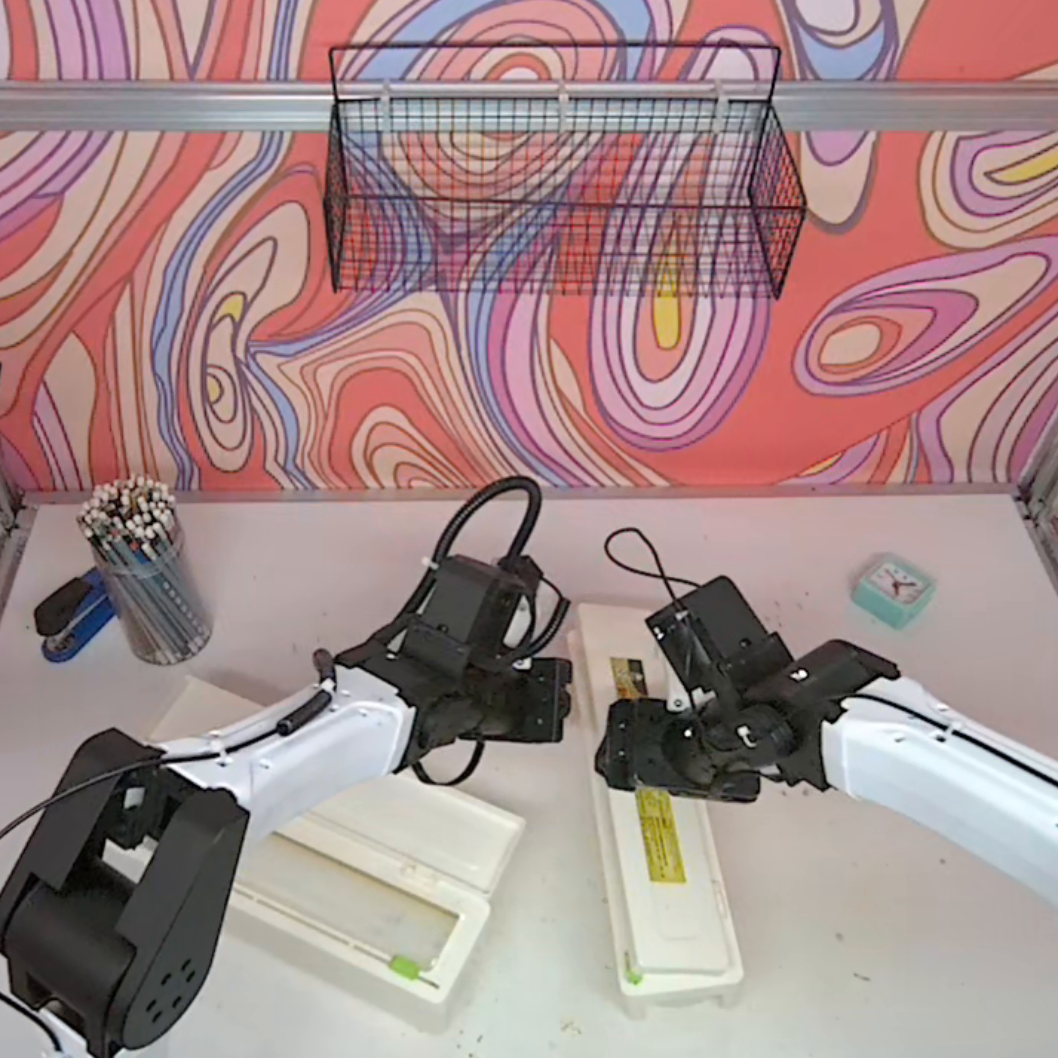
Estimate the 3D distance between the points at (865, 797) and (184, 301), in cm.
80.3
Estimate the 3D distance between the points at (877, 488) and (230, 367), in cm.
74.9
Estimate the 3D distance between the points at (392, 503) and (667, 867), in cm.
59.8
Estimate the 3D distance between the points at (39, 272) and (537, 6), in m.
0.53
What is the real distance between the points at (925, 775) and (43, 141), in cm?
87.5
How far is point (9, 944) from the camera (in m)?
0.52
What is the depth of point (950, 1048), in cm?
83.7
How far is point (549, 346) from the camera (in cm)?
112.5
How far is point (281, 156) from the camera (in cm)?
97.2
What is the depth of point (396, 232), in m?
1.03
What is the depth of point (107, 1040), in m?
0.50
